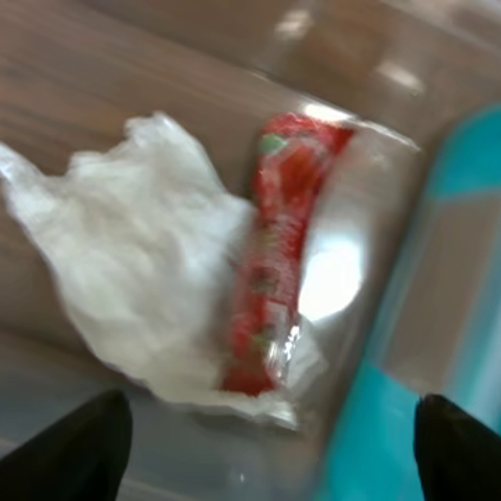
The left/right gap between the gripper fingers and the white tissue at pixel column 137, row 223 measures 6 cm to the left.
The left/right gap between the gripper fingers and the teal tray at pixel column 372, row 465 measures 5 cm to the right.
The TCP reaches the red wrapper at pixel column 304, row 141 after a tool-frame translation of 1 cm to the right, 2 cm up and 15 cm forward.
